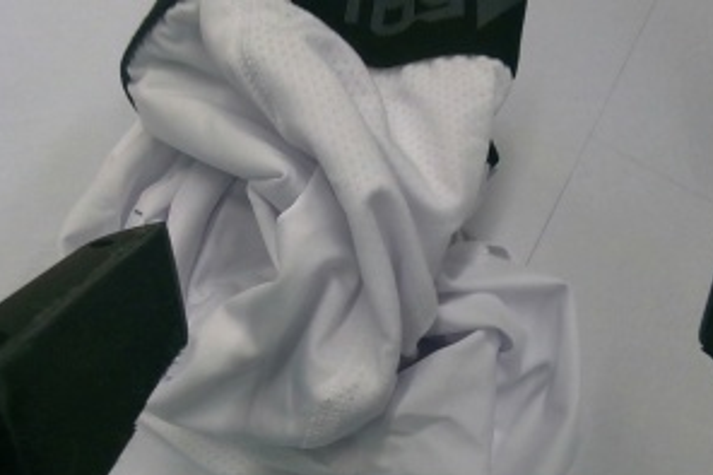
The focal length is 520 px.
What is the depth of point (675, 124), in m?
0.261
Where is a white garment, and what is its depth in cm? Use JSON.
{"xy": [372, 377], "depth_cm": 12.4}
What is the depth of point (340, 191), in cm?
11.4
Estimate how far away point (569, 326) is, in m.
0.154
